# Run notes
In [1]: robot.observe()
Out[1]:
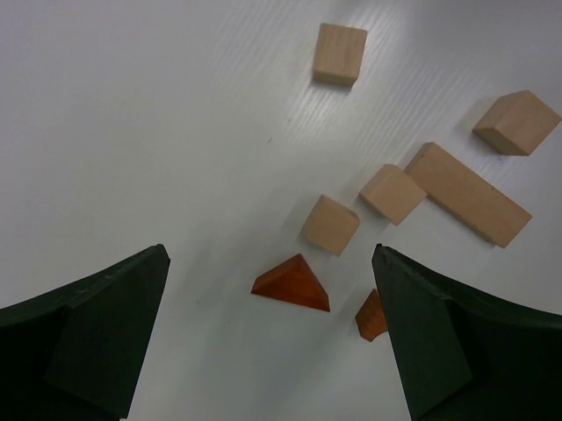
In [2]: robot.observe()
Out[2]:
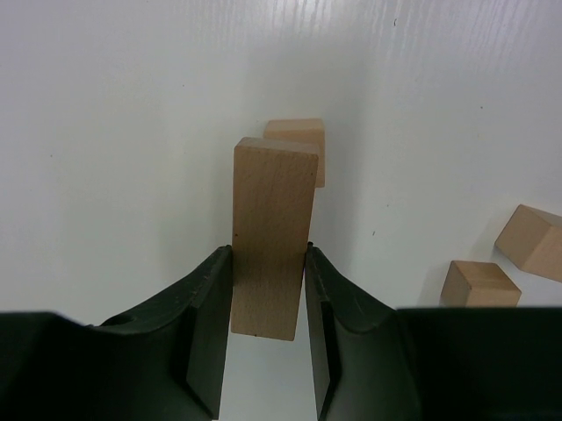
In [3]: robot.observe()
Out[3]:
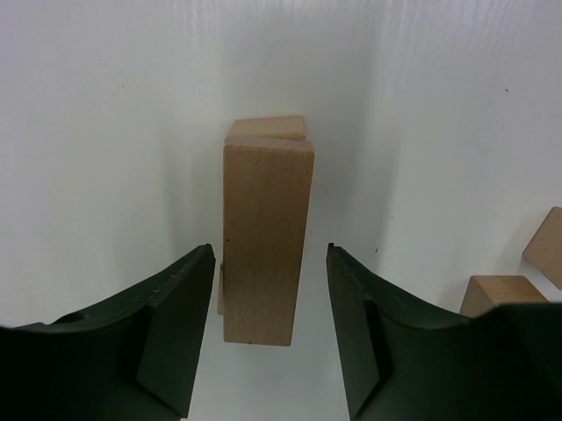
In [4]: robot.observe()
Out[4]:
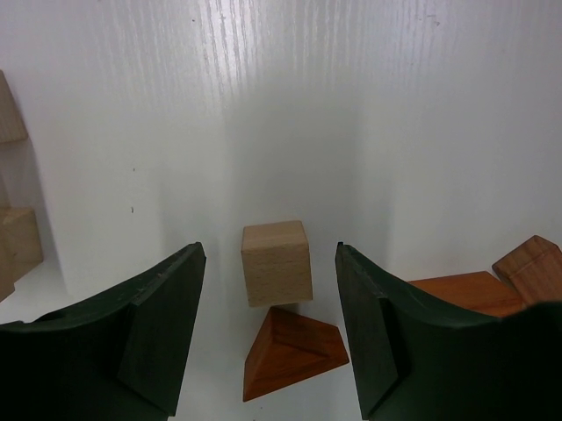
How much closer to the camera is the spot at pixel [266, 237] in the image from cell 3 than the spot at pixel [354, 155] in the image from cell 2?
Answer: 7.3 centimeters
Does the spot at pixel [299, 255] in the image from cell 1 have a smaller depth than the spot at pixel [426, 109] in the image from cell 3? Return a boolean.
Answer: false
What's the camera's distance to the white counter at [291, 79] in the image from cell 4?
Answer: 15.6 centimeters
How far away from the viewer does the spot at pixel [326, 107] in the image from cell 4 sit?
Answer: 16.0 centimeters
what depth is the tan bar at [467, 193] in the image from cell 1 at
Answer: 23.6 centimeters
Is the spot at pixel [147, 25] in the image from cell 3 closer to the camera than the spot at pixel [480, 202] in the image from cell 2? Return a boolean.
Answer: true
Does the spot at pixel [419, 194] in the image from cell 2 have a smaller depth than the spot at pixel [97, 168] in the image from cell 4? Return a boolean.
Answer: false
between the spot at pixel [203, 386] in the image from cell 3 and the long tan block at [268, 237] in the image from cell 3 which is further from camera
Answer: the spot at pixel [203, 386] in the image from cell 3
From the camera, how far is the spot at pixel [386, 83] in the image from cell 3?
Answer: 14.1 centimeters
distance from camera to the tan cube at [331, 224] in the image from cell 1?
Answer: 23.2 centimeters
